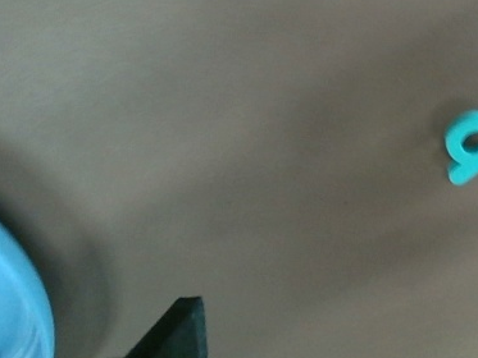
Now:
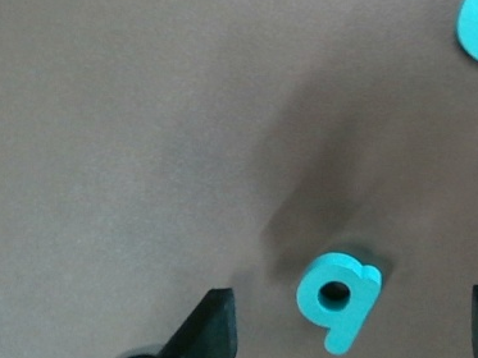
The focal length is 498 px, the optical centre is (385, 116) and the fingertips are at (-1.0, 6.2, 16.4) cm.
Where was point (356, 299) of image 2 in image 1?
out of view
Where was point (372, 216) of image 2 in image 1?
out of view
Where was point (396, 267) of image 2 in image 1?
out of view
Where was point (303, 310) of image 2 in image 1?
[447, 143]
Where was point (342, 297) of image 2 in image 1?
[477, 145]
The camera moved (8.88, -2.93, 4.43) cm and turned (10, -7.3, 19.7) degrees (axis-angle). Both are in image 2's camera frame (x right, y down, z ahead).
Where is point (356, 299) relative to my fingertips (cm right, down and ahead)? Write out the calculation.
Same point in image 1: out of view, so can't triangulate
Estimated depth ~ 16.0 cm
Right of the camera = (x - centre x) * depth / focal length = (356 - 385) * 16.0 / 498 = -0.9 cm
Down from the camera = (y - centre y) * depth / focal length = (299 - 116) * 16.0 / 498 = 5.9 cm
Offset = (right, down, depth) - fingertips = (-0.9, 5.9, 16.0) - (-1.0, 6.2, 16.4) = (0.1, -0.3, -0.4) cm
Is that point where the fingertips would close? yes
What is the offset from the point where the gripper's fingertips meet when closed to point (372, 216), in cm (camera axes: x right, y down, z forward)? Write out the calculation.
Same point in image 1: out of view, so can't triangulate
Estimated depth ~ 16.1 cm
Right of the camera = (x - centre x) * depth / focal length = (372 - 385) * 16.1 / 498 = -0.4 cm
Down from the camera = (y - centre y) * depth / focal length = (216 - 116) * 16.1 / 498 = 3.2 cm
Offset = (right, down, depth) - fingertips = (-0.4, 3.2, 16.1) - (-1.0, 6.2, 16.4) = (0.6, -3.0, -0.3) cm
Is that point where the fingertips would close? no
